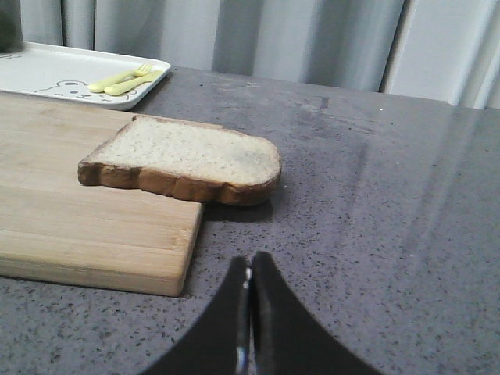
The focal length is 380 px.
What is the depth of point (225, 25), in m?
0.716
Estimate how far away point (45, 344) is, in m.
0.175
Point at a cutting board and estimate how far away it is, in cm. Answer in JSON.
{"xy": [68, 232], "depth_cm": 22.2}
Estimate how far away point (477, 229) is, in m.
0.316
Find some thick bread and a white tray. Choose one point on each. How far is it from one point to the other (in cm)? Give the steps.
Thick bread: at (242, 177), depth ≈ 27.9 cm
White tray: at (56, 72), depth ≈ 56.6 cm
Offset in the image plane ≈ 31.5 cm
Depth offset = 56.6 − 27.9 = 28.7 cm
Total distance = √(offset in the image plane² + depth offset²) = √(31.5² + 28.7²) = 42.6 cm
